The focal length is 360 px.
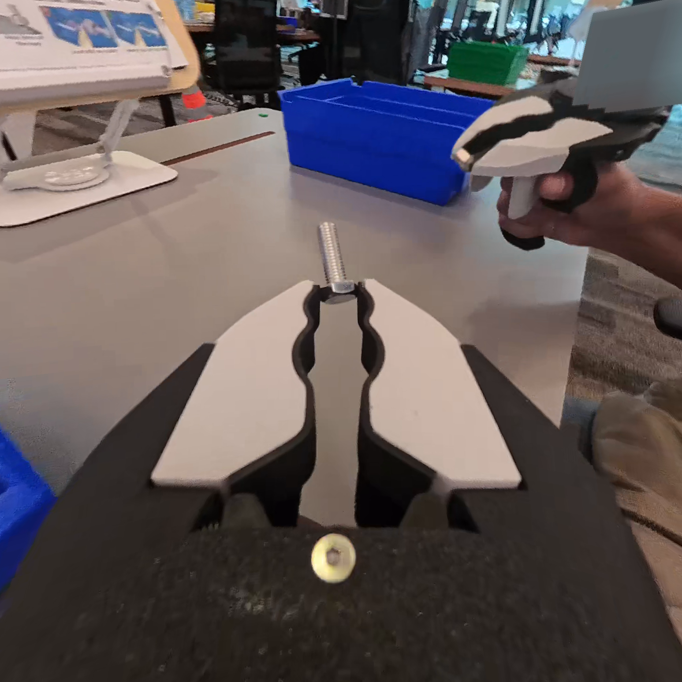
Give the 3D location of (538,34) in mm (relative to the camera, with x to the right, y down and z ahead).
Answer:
(1696, -2639, 2850)

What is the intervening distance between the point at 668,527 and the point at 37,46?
0.69 metres

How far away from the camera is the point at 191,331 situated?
0.919 ft

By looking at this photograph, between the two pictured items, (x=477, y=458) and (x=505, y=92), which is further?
(x=505, y=92)

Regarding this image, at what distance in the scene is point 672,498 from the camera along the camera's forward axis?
0.31m

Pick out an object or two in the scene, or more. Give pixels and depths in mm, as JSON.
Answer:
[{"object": "counter", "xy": [99, 300], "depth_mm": 300}, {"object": "steel bolt", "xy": [333, 263], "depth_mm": 129}]

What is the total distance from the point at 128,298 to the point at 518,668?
1.110 feet

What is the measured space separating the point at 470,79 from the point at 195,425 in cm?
194.1

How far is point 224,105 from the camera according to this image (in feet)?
11.22

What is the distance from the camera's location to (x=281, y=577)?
5.0cm

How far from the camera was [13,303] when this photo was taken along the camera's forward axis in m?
0.29

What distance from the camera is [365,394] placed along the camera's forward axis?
82 mm

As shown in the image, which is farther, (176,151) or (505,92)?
(505,92)

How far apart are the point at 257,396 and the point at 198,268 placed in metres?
0.30

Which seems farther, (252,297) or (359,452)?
(252,297)

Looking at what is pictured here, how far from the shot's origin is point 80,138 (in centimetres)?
269.2

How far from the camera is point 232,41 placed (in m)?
2.29

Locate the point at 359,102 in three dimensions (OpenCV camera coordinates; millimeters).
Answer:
(33, -441, 621)
